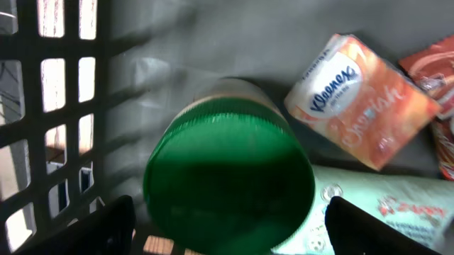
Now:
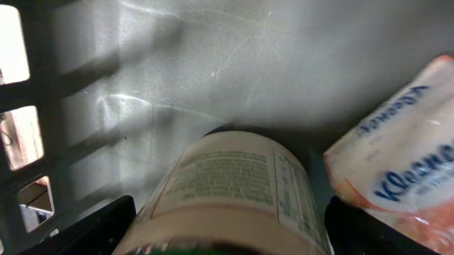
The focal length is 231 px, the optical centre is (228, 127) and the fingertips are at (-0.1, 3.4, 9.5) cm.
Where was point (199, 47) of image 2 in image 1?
[205, 26]
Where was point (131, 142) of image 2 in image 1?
[152, 93]
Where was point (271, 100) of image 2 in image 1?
[252, 60]
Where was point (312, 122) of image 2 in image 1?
[277, 77]
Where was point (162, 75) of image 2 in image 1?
[179, 44]
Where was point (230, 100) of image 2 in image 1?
[225, 61]
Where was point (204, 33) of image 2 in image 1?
[209, 17]
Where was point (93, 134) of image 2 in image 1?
[125, 88]
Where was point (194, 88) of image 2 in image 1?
[201, 53]
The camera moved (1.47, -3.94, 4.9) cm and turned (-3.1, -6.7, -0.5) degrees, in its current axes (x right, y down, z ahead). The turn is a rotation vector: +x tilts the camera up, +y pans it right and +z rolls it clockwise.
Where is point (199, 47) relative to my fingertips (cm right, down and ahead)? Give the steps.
In image 1: (205, 26)
Lens distortion: small
Corrected for the turn = (205, 26) rotated by (3.1, 6.7, 0.5) degrees = (233, 11)
Disparity in y = 11 − 47 = -36 px
Pixels from centre = 11 − 127 = -116 px
Depth = (focal length × move down − pixels from centre × move ahead) ÷ disparity = (231 × (-3.94) − (-116) × 4.9) ÷ (-36) = (-910.14 − (-568.4)) ÷ (-36) = -341.74 ÷ (-36) = 9.5 cm
Right of the camera = (x − centre x) × depth ÷ focal length = (199 − 228) × 9.5 ÷ 231 = -1.2 cm
Down from the camera = (y − centre y) × depth ÷ focal length = (47 − 127) × 9.5 ÷ 231 = -3.3 cm
Offset = (right, down, depth) − fingertips = (-1.2, -3.3, 9.5) − (-0.1, 3.4, 9.5) = (-1.1, -6.7, 0.0) cm
Would the fingertips close on that exact spot? no
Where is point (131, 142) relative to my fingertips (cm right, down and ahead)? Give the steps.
In image 1: (152, 93)
Lens distortion: small
Corrected for the turn = (152, 93) rotated by (3.1, 6.7, 0.5) degrees = (181, 81)
Disparity in y = 81 − 142 = -61 px
Pixels from centre = 81 − 127 = -46 px
Depth = (focal length × move down − pixels from centre × move ahead) ÷ disparity = (231 × (-3.94) − (-46) × 4.9) ÷ (-61) = (-910.14 − (-225.4)) ÷ (-61) = -684.74 ÷ (-61) = 11.2 cm
Right of the camera = (x − centre x) × depth ÷ focal length = (131 − 228) × 11.2 ÷ 231 = -4.7 cm
Down from the camera = (y − centre y) × depth ÷ focal length = (142 − 127) × 11.2 ÷ 231 = 0.7 cm
Offset = (right, down, depth) − fingertips = (-4.7, 0.7, 11.2) − (-0.1, 3.4, 9.5) = (-4.6, -2.7, 1.7) cm
Would the fingertips close on that exact spot? no
